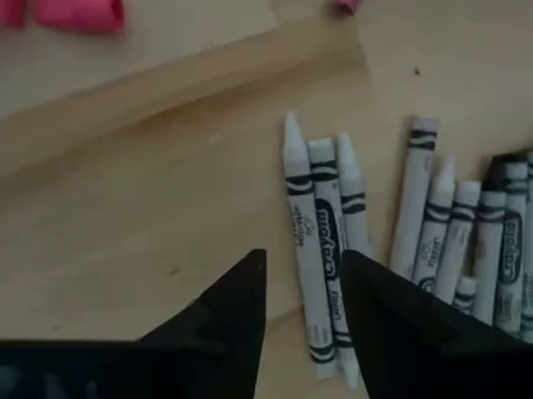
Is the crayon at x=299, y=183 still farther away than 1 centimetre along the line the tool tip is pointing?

Yep

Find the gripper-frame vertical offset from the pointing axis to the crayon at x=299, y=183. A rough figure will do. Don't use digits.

Two centimetres up

